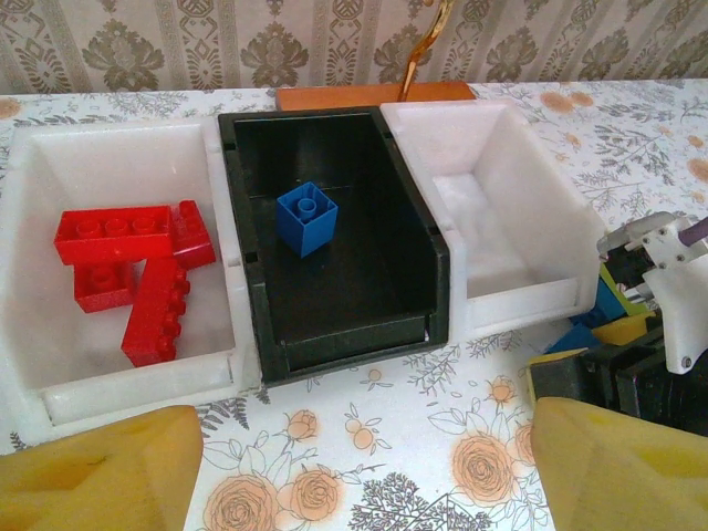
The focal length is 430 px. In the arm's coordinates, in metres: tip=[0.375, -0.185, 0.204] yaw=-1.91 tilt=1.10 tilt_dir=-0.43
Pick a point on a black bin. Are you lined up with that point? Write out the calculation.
Black bin: pixel (332, 315)
Spot straight below the gripper: (310, 521)
Gap right in the picture ≈ 0.008 m
Gap up in the picture ≈ 0.128 m
Picture right, in the arm's axes = (cos(yaw), sin(yaw)) = (cos(-1.91), sin(-1.91)) = (-0.333, -0.943)
Picture up, in the arm's axes = (-sin(yaw), cos(yaw)) = (0.943, -0.333)
Move = gap right * picture right + gap up * picture up = 0.008 * (-0.333, -0.943) + 0.128 * (0.943, -0.333) = (0.118, -0.050) m
Goal = tip + move = (0.375, -0.185) + (0.118, -0.050) = (0.493, -0.235) m
Length of the move = sqrt(0.118^2 + (-0.050)^2) = 0.128 m
Lined up (within 0.02 m)? 0.128 >= 0.02, so no
